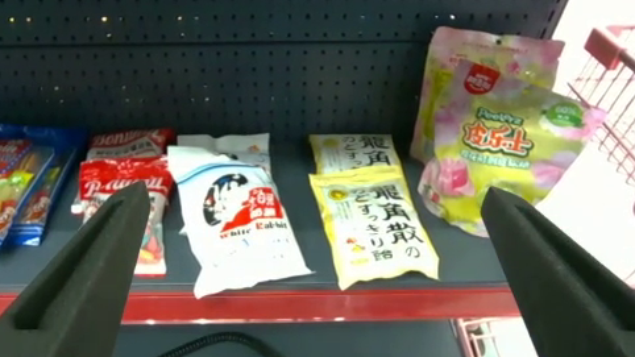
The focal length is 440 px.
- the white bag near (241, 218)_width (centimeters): 11.4
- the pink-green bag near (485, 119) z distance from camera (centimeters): 48.1
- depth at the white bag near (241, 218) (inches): 19.3
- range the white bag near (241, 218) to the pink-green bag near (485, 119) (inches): 11.5
